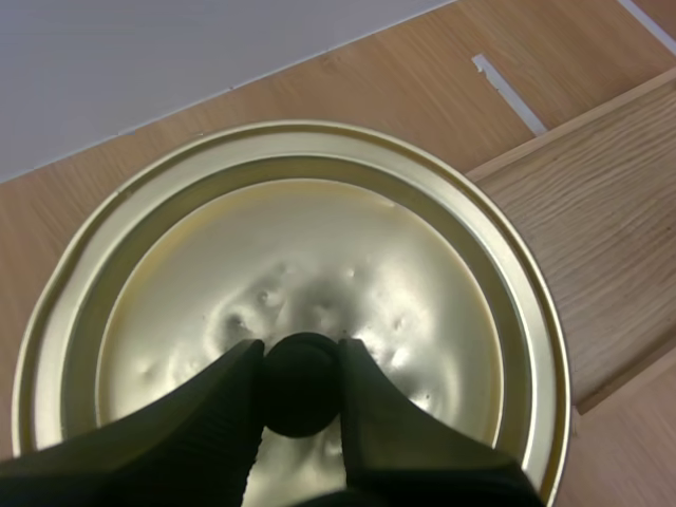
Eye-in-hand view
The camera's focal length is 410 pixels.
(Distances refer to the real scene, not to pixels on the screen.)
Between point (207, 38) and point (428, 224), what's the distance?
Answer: 0.247 meters
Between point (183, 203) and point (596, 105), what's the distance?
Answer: 0.328 meters
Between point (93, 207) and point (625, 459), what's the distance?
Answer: 0.362 meters
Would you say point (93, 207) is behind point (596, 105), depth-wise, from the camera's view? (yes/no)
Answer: No
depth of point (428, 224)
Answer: 0.159 meters
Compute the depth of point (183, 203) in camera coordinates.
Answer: 0.153 meters
